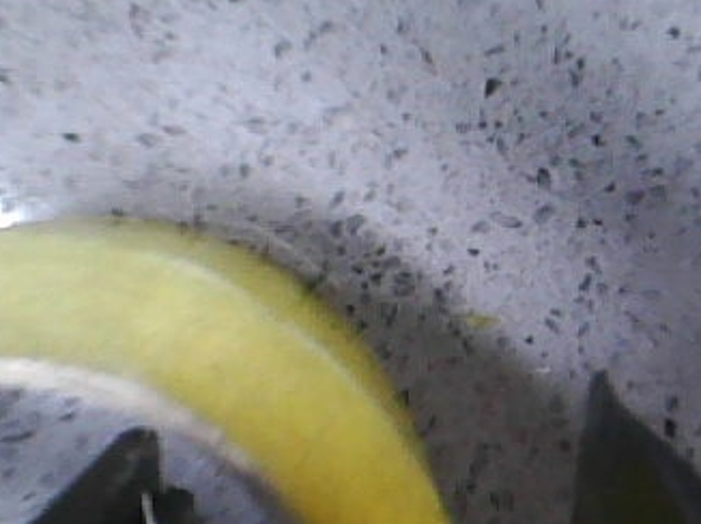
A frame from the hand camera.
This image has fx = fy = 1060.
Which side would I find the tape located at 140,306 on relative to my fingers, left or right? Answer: It's left for the tape located at 140,306.
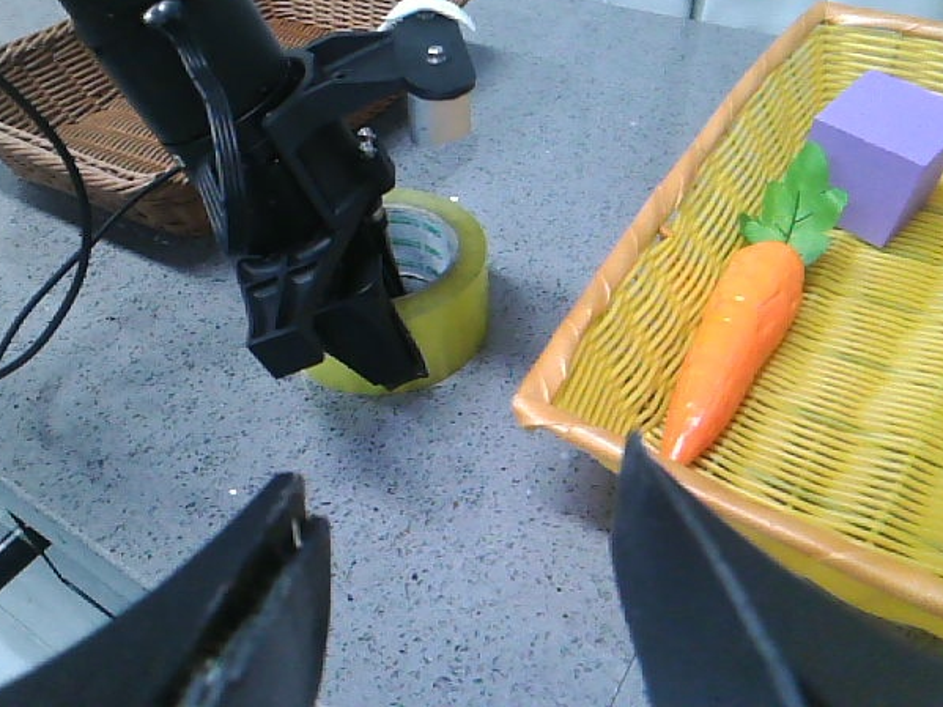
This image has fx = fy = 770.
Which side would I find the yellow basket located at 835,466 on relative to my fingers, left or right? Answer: It's right for the yellow basket located at 835,466.
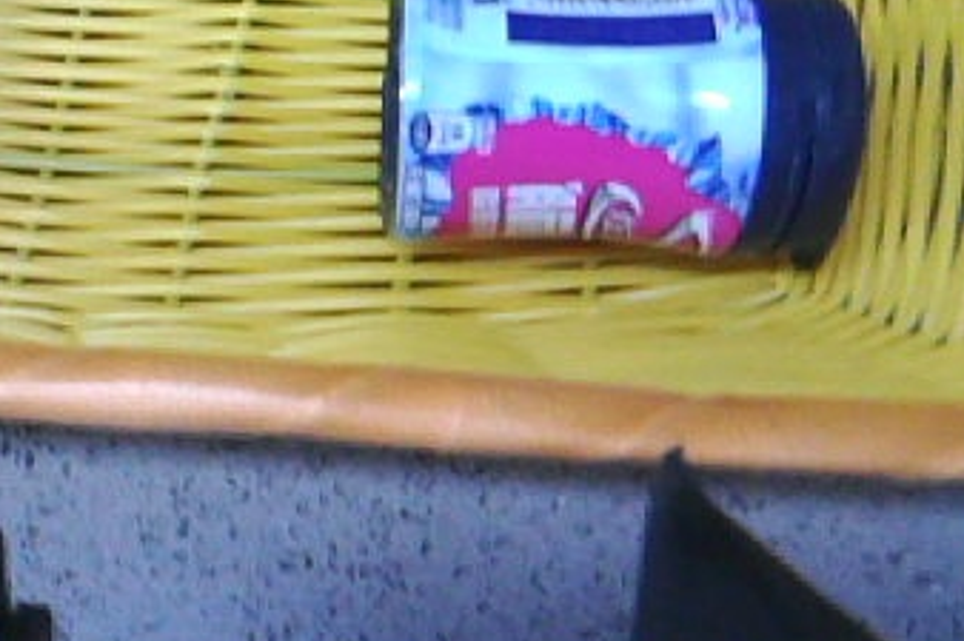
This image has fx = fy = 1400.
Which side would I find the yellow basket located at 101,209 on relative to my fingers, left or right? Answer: It's left for the yellow basket located at 101,209.
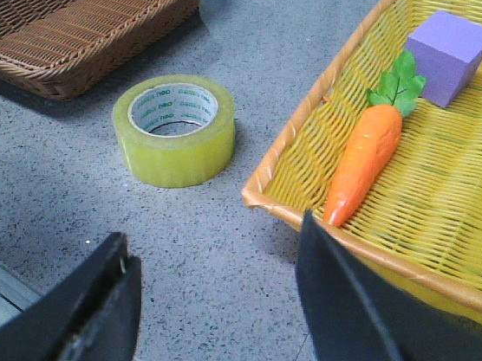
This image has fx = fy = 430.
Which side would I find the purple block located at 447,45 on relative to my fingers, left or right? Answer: It's right for the purple block located at 447,45.
